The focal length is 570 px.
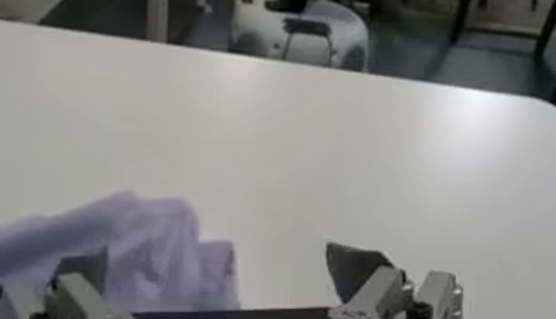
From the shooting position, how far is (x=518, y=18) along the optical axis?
3.668 m

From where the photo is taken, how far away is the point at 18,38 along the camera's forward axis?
21.74 inches

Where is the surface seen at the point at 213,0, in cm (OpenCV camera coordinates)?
(-37.0, -88.9, 321.5)

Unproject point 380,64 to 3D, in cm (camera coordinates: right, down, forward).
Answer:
(47.6, -44.5, 275.7)

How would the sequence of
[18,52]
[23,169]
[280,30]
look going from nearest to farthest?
[23,169], [18,52], [280,30]

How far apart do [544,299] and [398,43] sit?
109.04 inches

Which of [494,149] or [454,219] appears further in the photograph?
[494,149]

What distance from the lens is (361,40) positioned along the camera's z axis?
2313 mm

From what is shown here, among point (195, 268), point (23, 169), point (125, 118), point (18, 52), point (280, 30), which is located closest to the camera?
point (195, 268)

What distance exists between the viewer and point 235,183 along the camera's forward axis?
16.32 inches

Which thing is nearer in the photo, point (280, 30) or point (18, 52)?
point (18, 52)

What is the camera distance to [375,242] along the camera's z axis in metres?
0.386

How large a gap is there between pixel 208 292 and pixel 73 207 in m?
0.112

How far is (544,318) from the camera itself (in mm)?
352

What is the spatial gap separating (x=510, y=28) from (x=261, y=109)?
130.35 inches

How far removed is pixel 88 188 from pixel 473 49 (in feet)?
9.934

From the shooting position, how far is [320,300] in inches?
13.16

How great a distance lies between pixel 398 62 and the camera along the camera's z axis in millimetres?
2809

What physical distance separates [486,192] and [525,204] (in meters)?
0.030

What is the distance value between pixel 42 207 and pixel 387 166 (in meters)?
0.264

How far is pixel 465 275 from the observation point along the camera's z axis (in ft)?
1.226

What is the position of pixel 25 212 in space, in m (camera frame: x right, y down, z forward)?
(-0.160, 0.034, 0.349)

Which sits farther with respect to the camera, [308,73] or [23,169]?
[308,73]
